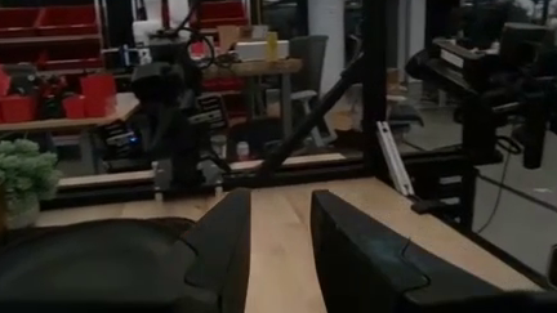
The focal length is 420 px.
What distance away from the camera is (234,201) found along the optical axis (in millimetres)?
96

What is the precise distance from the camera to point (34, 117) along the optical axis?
2.014 m

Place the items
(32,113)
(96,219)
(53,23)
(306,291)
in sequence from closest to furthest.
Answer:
(306,291) → (96,219) → (32,113) → (53,23)

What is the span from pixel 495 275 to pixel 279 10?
16.235 feet

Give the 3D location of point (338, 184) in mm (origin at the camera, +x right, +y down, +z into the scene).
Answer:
(115, 55, 829)

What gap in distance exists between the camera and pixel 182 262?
6.6cm

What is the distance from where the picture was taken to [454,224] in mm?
650

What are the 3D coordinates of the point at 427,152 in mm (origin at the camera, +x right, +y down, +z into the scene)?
(309, -9, 895)

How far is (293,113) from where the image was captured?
8.024 feet

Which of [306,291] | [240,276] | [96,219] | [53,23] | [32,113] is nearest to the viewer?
[240,276]

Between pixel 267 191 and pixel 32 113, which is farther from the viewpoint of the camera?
pixel 32 113

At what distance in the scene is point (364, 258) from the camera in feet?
0.242

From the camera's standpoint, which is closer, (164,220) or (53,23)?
(164,220)

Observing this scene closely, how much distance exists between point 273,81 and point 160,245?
212.9 cm

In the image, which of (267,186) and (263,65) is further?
(263,65)

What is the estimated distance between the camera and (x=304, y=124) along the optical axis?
0.775 meters

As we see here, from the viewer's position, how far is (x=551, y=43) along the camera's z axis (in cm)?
74.9

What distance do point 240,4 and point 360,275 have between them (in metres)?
4.557

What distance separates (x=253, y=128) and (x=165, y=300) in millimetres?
2576

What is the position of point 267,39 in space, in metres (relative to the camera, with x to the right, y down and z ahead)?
(-0.064, -0.649, 2.285)

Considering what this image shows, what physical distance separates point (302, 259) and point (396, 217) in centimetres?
20.6

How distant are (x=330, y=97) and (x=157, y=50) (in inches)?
12.86

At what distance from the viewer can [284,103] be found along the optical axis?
2.378m
